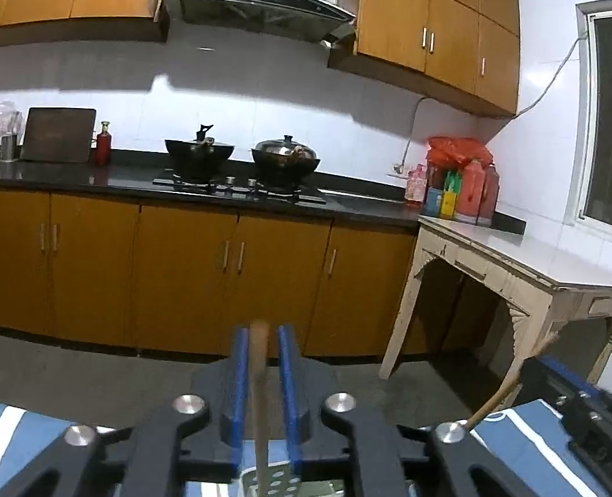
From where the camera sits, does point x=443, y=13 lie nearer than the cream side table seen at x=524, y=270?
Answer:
No
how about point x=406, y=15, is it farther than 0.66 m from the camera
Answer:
Yes
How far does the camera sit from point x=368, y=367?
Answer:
Looks like 1.71 m.
